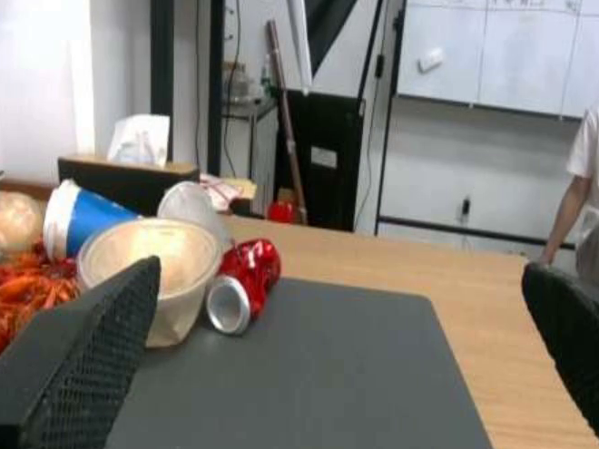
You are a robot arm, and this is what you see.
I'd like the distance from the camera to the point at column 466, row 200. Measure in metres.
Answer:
2.96
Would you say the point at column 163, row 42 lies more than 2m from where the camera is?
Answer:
No
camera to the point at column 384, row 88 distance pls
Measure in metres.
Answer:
2.79
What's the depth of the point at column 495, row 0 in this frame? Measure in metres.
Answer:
2.40
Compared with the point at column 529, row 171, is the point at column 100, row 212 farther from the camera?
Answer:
No
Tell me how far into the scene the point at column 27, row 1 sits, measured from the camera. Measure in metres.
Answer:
0.82
